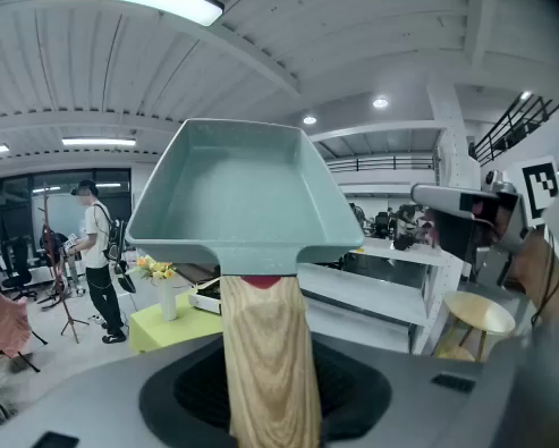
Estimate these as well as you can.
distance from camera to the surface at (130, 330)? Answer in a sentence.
The surface at (130, 330) appears at a camera distance of 577 millimeters.
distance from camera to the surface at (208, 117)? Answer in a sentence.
The surface at (208, 117) appears at a camera distance of 2539 millimeters.
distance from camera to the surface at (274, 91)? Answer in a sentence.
The surface at (274, 91) appears at a camera distance of 2057 millimeters.
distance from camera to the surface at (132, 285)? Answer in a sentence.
The surface at (132, 285) appears at a camera distance of 1423 millimeters.
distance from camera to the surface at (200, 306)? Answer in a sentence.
The surface at (200, 306) appears at a camera distance of 720 millimeters.
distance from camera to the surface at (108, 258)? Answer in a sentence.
The surface at (108, 258) appears at a camera distance of 1166 millimeters.
